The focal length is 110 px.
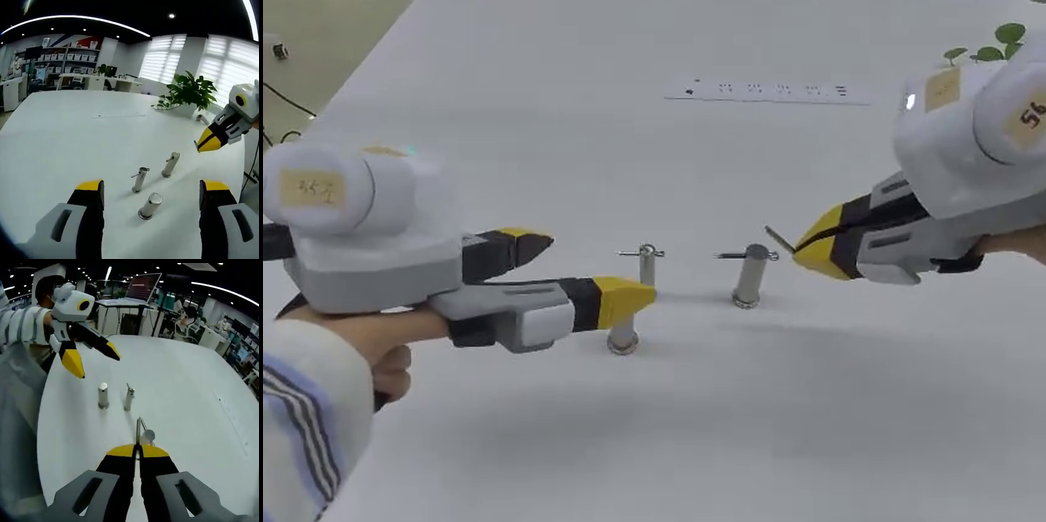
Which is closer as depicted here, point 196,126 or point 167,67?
point 196,126

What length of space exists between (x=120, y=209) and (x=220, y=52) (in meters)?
3.010

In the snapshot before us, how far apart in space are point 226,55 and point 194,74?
38.82 inches

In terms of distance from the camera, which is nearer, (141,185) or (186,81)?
(141,185)

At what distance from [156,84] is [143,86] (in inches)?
25.04

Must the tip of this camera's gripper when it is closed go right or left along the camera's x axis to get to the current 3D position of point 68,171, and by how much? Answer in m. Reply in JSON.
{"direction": "left", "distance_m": 0.159}

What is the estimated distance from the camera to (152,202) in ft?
0.409

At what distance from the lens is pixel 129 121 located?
0.501 m

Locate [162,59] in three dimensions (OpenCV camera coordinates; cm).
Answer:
(94.8, -225.8, 306.8)

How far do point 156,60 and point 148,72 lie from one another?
50.2cm

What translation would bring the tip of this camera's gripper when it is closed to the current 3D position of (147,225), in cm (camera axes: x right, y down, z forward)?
(-0.2, 9.8, 2.6)

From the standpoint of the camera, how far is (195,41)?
1926mm

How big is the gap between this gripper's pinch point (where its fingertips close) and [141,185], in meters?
0.093

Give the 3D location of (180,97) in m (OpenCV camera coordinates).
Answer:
(0.361, -0.235, 0.753)

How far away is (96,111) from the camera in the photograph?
0.536 metres

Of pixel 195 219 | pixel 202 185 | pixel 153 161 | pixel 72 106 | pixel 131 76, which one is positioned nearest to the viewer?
pixel 202 185

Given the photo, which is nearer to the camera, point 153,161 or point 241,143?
point 153,161

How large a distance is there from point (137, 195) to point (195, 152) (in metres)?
0.294

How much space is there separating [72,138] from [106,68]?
10.966 ft

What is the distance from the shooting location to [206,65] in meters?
1.874

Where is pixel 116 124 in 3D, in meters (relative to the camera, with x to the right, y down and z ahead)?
(-0.053, -0.020, 0.453)

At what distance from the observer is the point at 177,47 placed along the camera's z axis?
98.60 inches

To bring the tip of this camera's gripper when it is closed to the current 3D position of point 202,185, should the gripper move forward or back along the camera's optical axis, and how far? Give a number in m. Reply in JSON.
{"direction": "back", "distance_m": 0.031}

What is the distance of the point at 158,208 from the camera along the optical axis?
0.171 m

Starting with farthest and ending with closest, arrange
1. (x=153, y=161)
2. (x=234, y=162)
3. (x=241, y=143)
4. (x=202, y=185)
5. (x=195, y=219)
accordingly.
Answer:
(x=241, y=143) > (x=234, y=162) > (x=153, y=161) > (x=195, y=219) > (x=202, y=185)

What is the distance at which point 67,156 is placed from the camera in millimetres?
248

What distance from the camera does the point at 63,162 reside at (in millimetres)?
227
